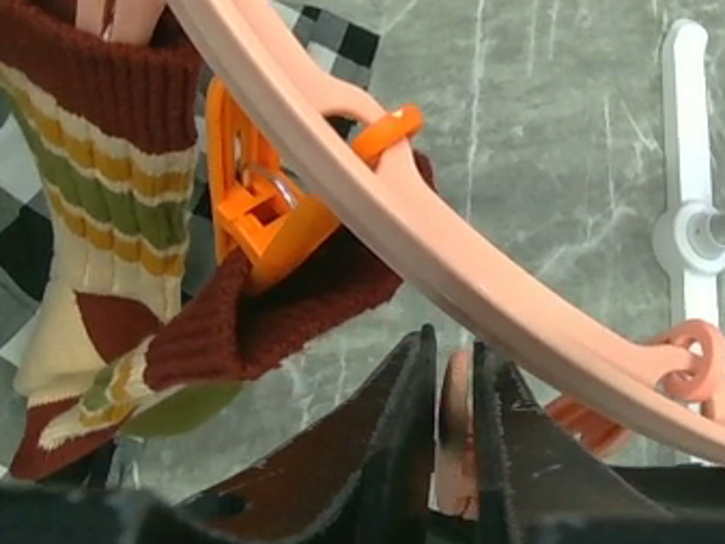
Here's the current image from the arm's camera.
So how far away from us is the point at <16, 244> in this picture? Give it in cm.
46.2 cm.

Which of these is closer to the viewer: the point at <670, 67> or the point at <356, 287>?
The point at <356, 287>.

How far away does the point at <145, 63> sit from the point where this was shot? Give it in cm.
16.9 cm.

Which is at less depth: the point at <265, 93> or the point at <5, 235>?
The point at <265, 93>.

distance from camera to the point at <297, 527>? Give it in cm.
7.0 cm.

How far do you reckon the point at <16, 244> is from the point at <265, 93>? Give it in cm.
38.5 cm.

